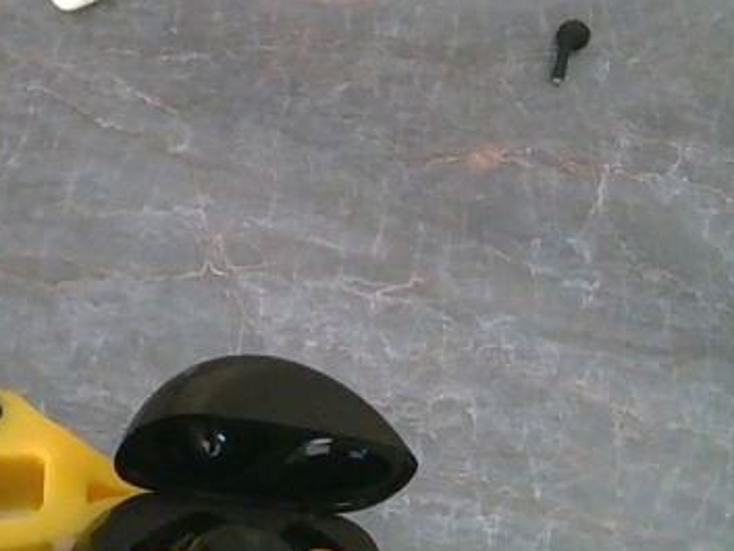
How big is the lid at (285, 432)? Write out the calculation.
Physical size ≈ 4.0 cm
Edge pixels: (137, 414), (405, 448)
Apparent size = √((405 - 137)² + (448 - 414)²) = 270 px
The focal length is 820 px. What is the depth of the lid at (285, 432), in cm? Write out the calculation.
Distance = focal length × physical size / apparent size = 820 × 4.0 / 270 = 12.1 cm
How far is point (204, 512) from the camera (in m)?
0.115
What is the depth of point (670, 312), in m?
0.396
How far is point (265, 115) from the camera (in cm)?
43.6
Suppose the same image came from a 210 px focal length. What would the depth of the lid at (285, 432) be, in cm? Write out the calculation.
Distance = focal length × physical size / apparent size = 210 × 4.0 / 270 = 3.1 cm
